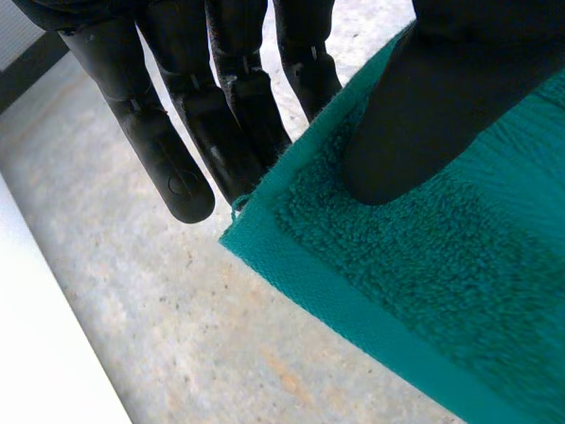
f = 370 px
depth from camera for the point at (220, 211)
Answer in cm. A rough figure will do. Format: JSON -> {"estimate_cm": 68}
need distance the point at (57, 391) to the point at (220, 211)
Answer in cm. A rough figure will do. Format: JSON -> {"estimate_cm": 37}
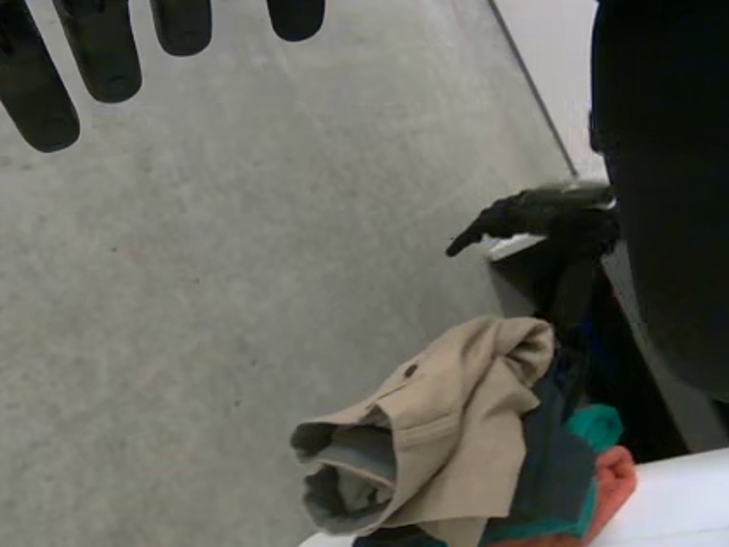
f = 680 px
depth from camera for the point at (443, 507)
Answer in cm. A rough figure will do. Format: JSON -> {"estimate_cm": 54}
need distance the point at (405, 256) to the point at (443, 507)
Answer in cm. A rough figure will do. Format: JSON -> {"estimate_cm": 92}
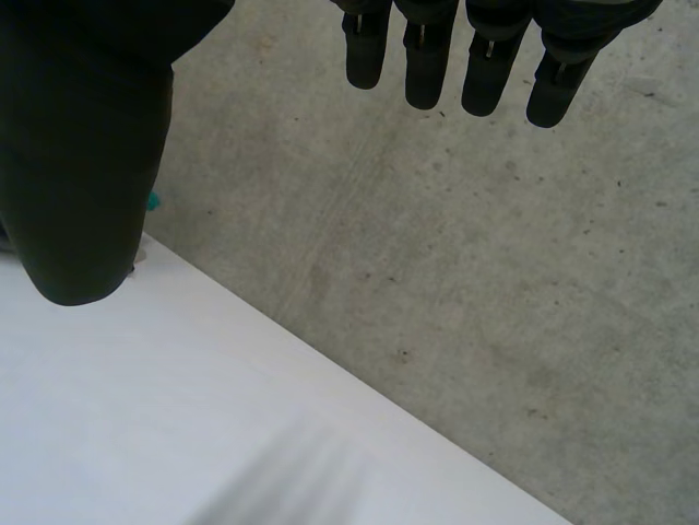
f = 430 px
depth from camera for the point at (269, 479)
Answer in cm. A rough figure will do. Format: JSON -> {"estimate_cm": 38}
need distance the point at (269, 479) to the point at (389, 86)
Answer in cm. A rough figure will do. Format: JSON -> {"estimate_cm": 57}
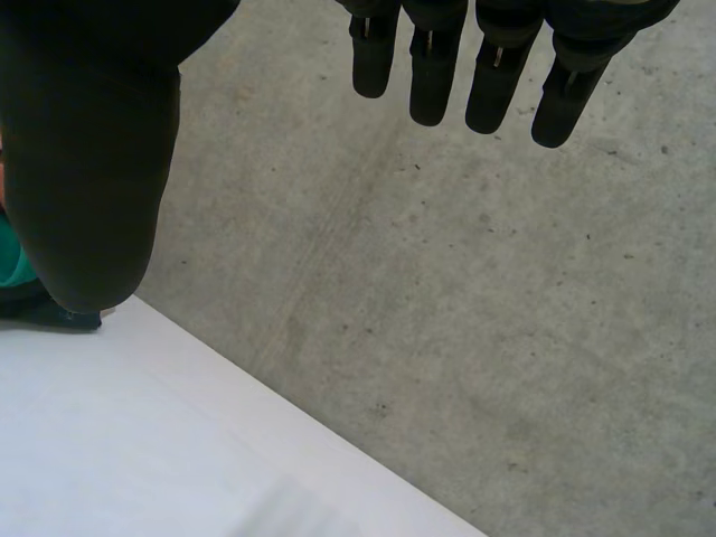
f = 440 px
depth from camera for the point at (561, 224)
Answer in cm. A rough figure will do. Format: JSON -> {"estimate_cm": 63}
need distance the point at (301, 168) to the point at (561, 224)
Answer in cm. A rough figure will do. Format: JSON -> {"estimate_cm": 41}
